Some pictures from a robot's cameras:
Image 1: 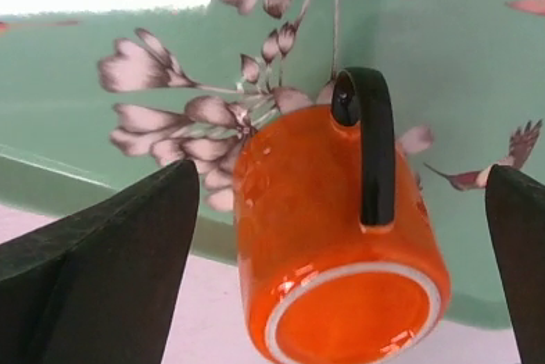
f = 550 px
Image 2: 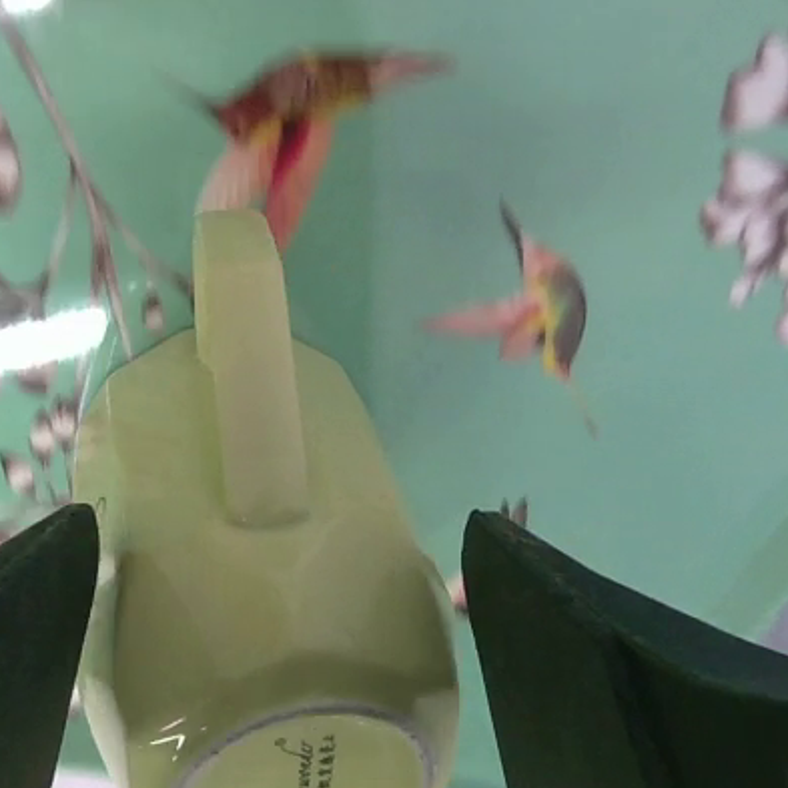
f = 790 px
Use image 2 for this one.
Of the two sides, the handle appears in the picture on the left.
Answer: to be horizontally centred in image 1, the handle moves left.
